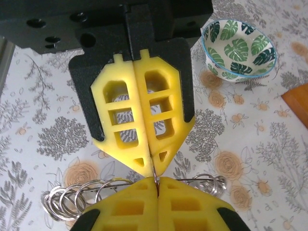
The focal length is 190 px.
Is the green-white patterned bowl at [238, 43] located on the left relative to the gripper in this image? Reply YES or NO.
NO

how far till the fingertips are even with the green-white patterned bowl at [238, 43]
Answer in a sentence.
For the fingertips to be even with the green-white patterned bowl at [238, 43], the arm must advance 29.1 cm.

